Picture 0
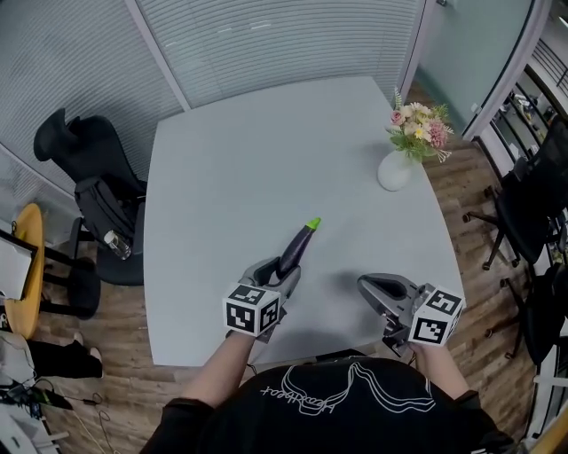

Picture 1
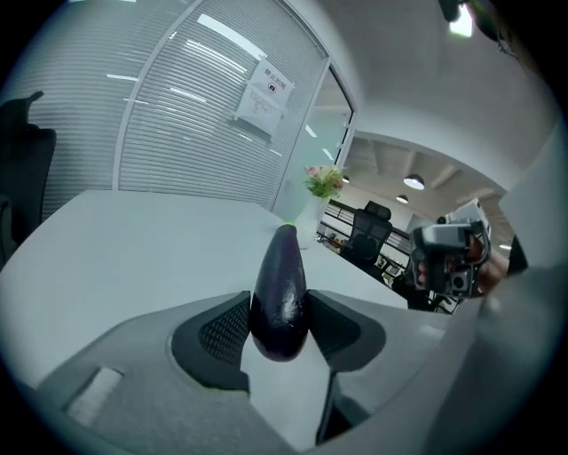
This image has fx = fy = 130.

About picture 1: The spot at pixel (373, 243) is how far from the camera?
Depth: 1.44 m.
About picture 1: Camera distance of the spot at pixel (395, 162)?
3.51 m or so.
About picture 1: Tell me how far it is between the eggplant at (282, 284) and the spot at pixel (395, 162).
Close to 5.58 m.
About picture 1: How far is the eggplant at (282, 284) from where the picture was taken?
Estimated at 0.10 m.
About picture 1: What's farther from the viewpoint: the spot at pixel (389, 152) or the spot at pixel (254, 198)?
The spot at pixel (389, 152) is the more distant one.
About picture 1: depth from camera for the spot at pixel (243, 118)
Depth: 0.67 m.
